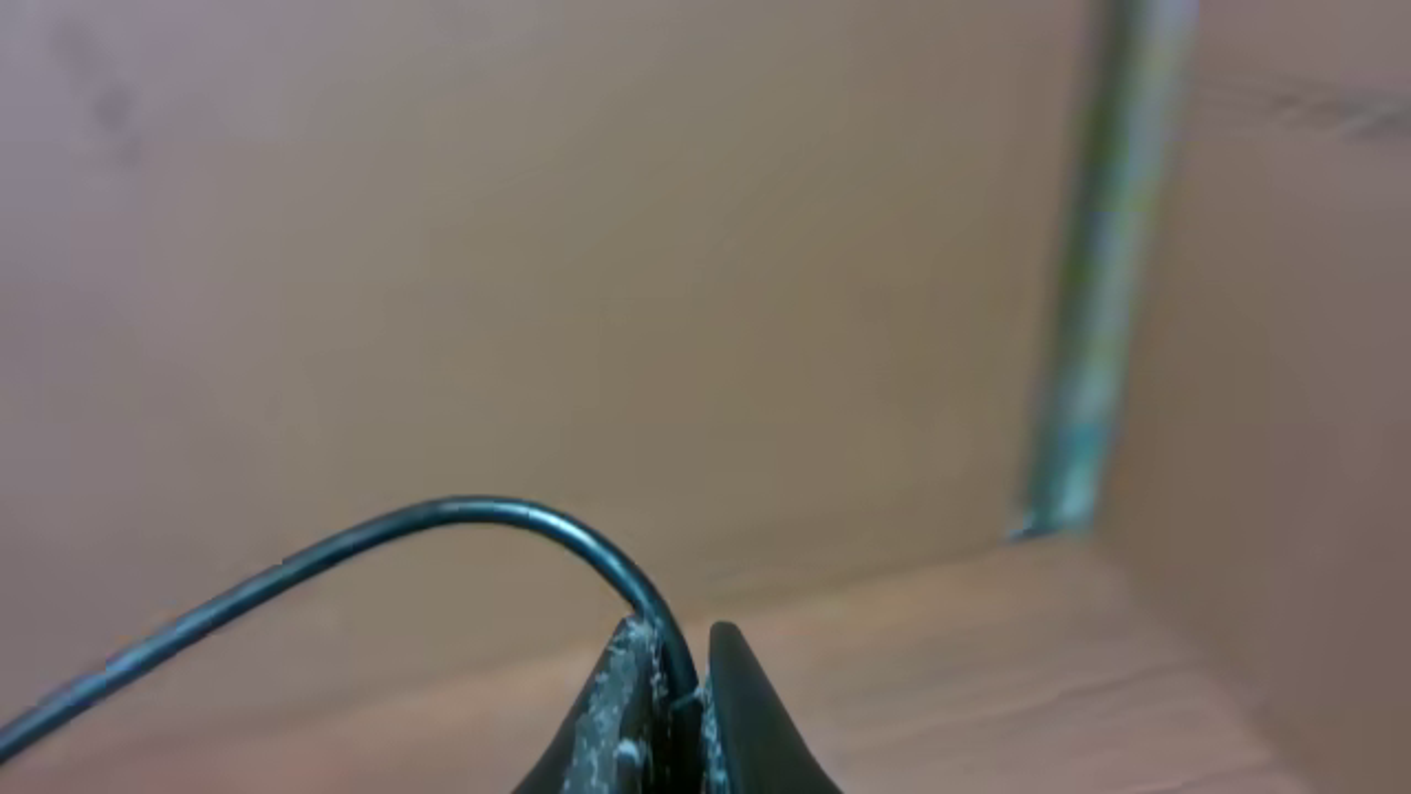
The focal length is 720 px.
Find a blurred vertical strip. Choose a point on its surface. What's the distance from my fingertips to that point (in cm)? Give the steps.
Where the fingertips would meet: pixel (697, 656), depth ≈ 9.5 cm
Blurred vertical strip: pixel (1112, 263), depth ≈ 58.7 cm
Ahead = object depth − fingertip depth = 58.7 − 9.5 = 49.2 cm
Right of the fingertips ≈ 34.2 cm
Down from the fingertips ≈ -14.2 cm
Distance = √(ahead² + right² + down²) = √(49.2² + 34.2² + (-14.2)²) = 61.6 cm
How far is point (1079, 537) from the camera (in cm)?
73.3
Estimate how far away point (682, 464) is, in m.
0.621
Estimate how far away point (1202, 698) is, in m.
0.574
